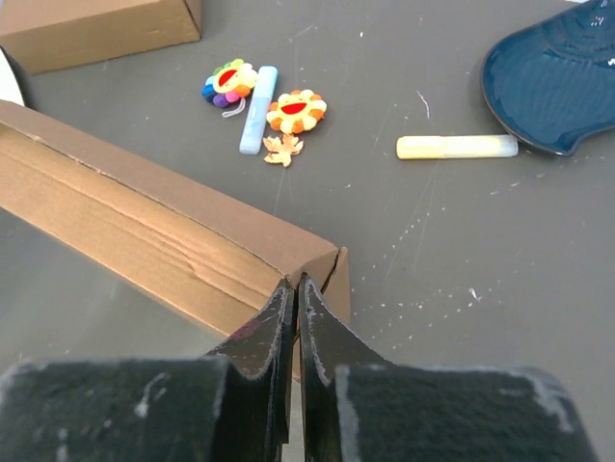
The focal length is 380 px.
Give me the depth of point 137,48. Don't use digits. Twenty-one inches
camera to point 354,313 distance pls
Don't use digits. Fourteen inches
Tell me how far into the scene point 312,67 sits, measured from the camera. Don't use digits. Nineteen inches
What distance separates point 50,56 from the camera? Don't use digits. Twenty inches
